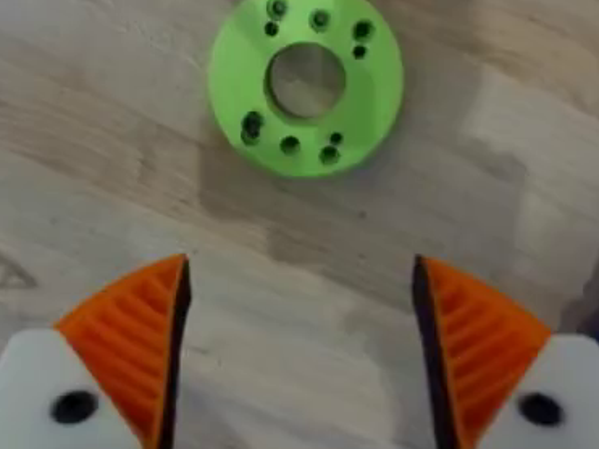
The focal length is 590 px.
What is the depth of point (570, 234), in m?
0.318
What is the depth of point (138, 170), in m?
0.305
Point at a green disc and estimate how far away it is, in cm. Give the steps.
Pixel: (304, 10)
Edges: (209, 78), (402, 78)
Size in pixels = 402 - 209 = 193 px
Real size ≈ 8.7 cm
Distance = focal length · real size / size in pixels = 590 · 8.7 / 193 = 26.6 cm
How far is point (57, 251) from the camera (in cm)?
32.5
